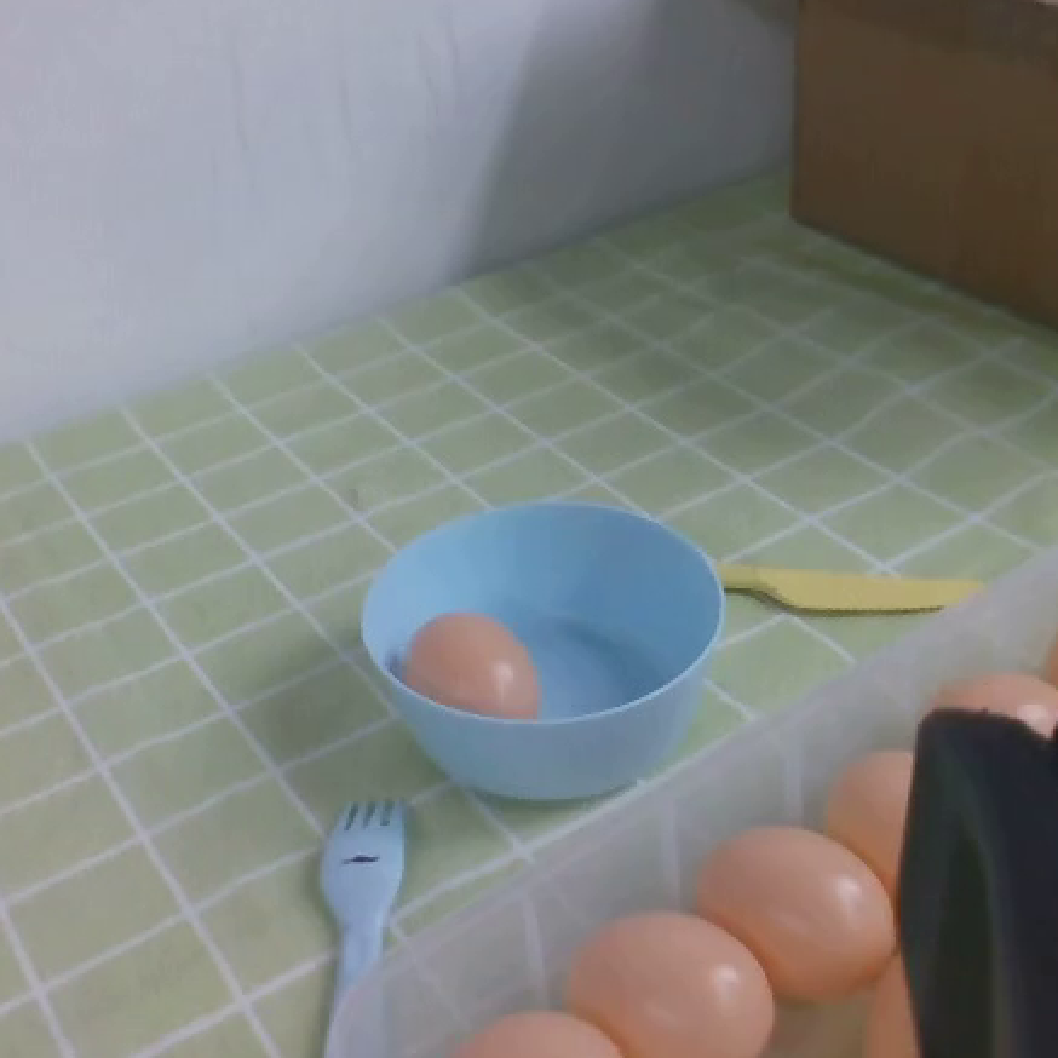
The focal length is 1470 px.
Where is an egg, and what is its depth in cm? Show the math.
Position in the image: (664, 981)
Edge pixels: (567, 992), (771, 992)
Size in the image = 771 - 567 = 204 px
Actual size ≈ 5.1 cm
Depth = focal length * actual size / size in the image = 1470 * 5.1 / 204 = 36.7 cm
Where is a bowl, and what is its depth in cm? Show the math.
Position in the image: (611, 599)
Edge pixels: (369, 652), (710, 652)
Size in the image = 710 - 369 = 341 px
Actual size ≈ 11.5 cm
Depth = focal length * actual size / size in the image = 1470 * 11.5 / 341 = 49.6 cm
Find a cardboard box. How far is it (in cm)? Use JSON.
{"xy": [1025, 78], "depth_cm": 67.9}
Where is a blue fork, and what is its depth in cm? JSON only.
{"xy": [364, 853], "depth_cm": 46.2}
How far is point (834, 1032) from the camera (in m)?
0.390
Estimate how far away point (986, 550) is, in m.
0.575
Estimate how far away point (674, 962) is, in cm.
36.8
